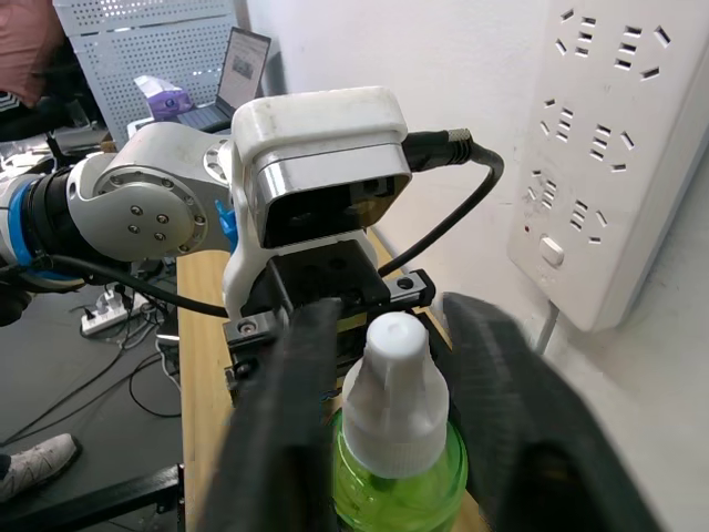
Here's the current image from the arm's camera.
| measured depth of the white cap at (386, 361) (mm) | 88 |
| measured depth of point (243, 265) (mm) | 167 |
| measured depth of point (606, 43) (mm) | 191 |
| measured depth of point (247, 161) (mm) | 117 |
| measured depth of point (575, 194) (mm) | 234 |
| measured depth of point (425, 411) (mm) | 100 |
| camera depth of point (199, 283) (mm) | 612 |
